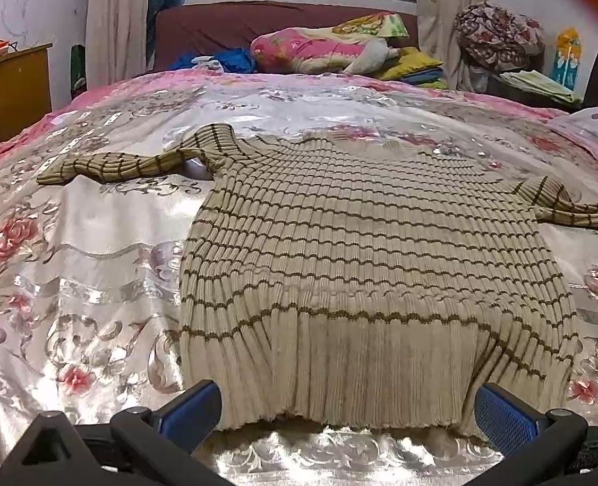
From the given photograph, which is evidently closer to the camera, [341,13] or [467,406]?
[467,406]

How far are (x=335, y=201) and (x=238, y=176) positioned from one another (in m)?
0.113

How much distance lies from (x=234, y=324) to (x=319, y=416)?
8.0 centimetres

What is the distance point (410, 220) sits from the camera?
38.8cm

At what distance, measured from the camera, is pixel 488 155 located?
2.218 feet

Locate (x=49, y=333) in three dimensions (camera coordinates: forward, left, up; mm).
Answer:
(244, 187, -59)

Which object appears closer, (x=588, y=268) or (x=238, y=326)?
(x=238, y=326)

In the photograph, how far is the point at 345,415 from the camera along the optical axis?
7.92 inches

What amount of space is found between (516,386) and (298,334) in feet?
0.465

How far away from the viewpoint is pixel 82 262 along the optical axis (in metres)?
0.315

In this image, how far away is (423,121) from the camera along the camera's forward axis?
0.810 metres

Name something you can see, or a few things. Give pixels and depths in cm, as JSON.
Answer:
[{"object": "floral satin bedspread", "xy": [79, 265], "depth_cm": 31.4}]

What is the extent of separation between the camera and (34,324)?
0.250 meters

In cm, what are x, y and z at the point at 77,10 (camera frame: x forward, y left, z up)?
(190.6, 144.4, 151.8)

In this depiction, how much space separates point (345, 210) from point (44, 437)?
13.77 inches

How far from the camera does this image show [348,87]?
1043 mm

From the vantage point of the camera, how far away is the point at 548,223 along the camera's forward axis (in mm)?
425

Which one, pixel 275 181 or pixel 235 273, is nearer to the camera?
pixel 235 273
